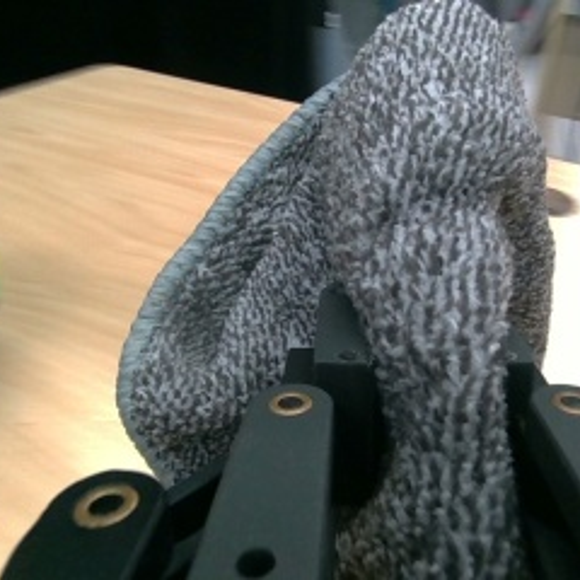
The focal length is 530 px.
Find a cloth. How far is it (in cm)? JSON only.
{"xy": [392, 242], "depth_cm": 8.2}
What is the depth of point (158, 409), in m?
0.101
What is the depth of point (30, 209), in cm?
36.6
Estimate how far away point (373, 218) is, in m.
0.084
